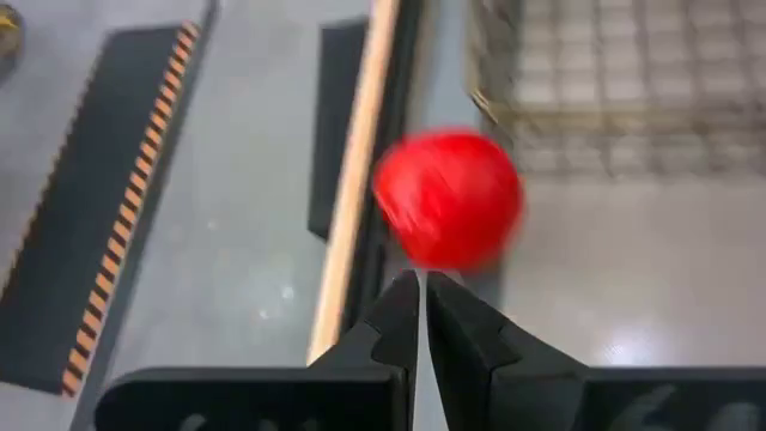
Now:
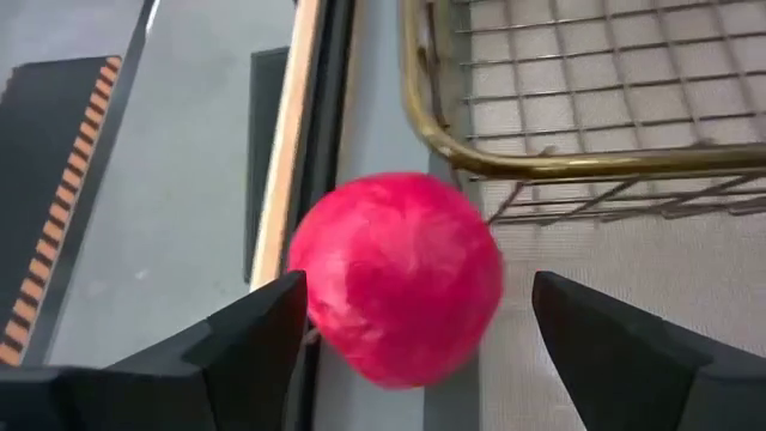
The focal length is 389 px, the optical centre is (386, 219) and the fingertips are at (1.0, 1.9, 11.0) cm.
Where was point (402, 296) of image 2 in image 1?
[452, 209]
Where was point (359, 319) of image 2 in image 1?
[424, 224]
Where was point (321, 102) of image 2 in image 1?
[394, 80]
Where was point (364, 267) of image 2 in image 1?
[431, 194]
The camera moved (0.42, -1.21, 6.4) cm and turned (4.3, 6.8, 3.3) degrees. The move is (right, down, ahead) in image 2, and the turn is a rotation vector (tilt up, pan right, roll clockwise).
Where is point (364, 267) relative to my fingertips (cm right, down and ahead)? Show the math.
Match in image 1: (431, 194)
Lens distortion: small
With the camera's turn undone = (431, 194) rotated by (-4.3, -6.8, -3.3) degrees = (384, 222)
Shift in y = 222 - 267 = -45 px
Pixels from centre = 222 - 219 = 3 px
Depth = (focal length × move down - pixels from centre × move ahead) / shift = (389 × (-1.21) - 3 × 6.4) / (-45) = (-470.69 - 19.2) / (-45) = -489.89 / (-45) = 10.9 cm
Right of the camera = (x - centre x) × depth / focal length = (364 - 386) × 10.9 / 389 = -0.6 cm
Down from the camera = (y - centre y) × depth / focal length = (267 - 219) × 10.9 / 389 = 1.3 cm
From the fingertips = (right, down, depth) - fingertips = (-0.6, 1.3, 10.9) - (1.0, 1.9, 11.0) = (-1.6, -0.6, -0.1) cm
Between the fingers? yes
